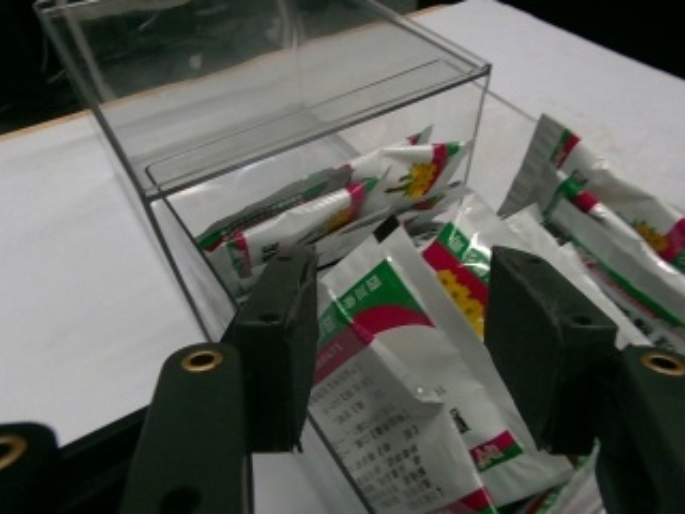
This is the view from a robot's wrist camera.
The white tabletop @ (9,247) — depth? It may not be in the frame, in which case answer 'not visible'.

29 centimeters from the camera.

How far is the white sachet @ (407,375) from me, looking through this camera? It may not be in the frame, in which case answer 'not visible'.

That's 11 centimeters.

